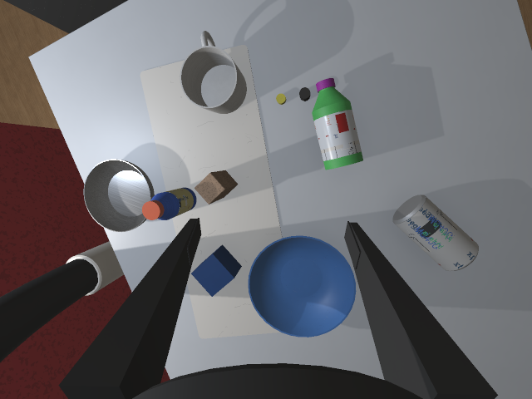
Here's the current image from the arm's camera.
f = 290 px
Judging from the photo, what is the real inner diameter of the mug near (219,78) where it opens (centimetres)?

about 8.8 centimetres

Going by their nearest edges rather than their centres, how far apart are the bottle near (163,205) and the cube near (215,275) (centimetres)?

about 9.2 centimetres

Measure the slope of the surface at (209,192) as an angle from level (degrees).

about 0 degrees

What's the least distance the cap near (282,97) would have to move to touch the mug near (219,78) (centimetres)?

about 5.6 centimetres

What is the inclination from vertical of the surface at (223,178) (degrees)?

about 0 degrees

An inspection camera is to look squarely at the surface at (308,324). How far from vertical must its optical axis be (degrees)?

about 53 degrees

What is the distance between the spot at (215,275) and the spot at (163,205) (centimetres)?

about 15.9 centimetres

